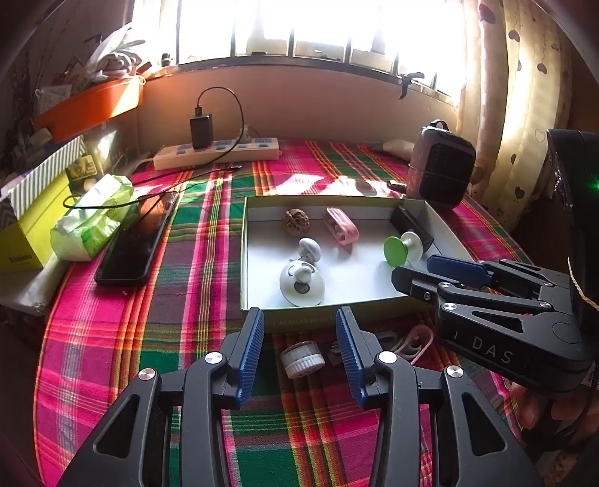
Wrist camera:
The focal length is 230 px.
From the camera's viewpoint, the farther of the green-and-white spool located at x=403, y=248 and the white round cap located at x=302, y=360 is the green-and-white spool.
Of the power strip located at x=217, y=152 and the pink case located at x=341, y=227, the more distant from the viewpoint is the power strip.
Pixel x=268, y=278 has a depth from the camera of twenty-one centimetres.
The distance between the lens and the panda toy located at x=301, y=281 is eighteen centimetres.
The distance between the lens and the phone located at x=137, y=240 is twenty-two centimetres.
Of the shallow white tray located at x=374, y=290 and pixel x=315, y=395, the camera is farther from the shallow white tray located at x=374, y=290.
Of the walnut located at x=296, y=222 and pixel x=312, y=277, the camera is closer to pixel x=312, y=277.
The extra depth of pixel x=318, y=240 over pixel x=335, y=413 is twelve centimetres.
